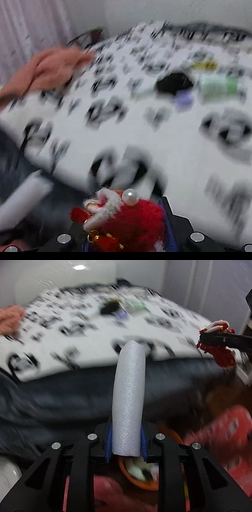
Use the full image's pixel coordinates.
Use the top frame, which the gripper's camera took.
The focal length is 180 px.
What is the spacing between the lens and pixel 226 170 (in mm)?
193

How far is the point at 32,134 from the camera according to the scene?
405 mm

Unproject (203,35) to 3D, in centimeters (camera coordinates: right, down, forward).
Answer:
(38.0, -48.2, 78.7)

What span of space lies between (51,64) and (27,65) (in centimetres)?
8.7

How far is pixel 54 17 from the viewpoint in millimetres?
2020

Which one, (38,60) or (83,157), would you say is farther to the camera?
(38,60)

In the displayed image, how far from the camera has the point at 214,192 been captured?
17.5cm

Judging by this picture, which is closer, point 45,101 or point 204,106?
point 204,106

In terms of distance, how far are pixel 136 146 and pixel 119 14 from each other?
221.8cm

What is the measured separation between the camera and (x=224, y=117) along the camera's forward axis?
0.28m

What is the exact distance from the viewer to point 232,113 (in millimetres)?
283

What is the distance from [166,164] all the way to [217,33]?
0.81 meters

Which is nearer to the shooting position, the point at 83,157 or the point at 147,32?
the point at 83,157

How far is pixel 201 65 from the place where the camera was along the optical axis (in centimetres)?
49.3

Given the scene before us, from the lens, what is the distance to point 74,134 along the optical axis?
353 mm

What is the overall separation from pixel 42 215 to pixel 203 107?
343 mm

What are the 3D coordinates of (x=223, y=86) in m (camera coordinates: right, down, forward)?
(0.193, -0.088, 0.329)
